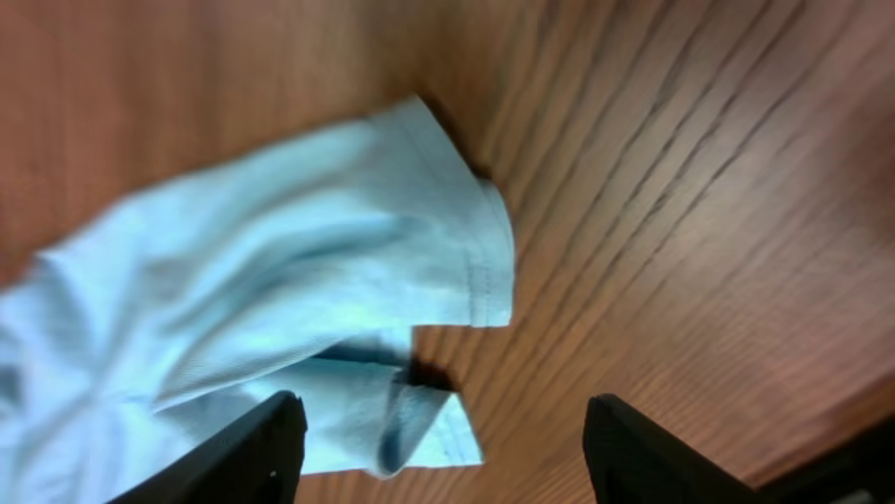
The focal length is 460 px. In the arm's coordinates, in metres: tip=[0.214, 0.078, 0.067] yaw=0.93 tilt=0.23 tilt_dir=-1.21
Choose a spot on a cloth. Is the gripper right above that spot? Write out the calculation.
Cloth: at (246, 287)
Going straight down, the gripper lands at: (472, 224)
Error right in the picture ≈ -0.087 m
Error up in the picture ≈ -0.032 m
Picture right, in the arm's axes = (cos(yaw), sin(yaw)) = (cos(0.93), sin(0.93)) = (0.598, 0.802)
Picture up, in the arm's axes = (-sin(yaw), cos(yaw)) = (-0.802, 0.598)
Move = error right * picture right + error up * picture up = -0.087 * (0.598, 0.802) + (-0.032) * (-0.802, 0.598) = (-0.026, -0.089) m
Target = tip + move = (0.214, 0.078) + (-0.026, -0.089) = (0.188, -0.011) m
Length of the move = sqrt((-0.026)^2 + (-0.089)^2) = 0.093 m
Lined up (within 0.02 m)? 0.093 >= 0.02, so no
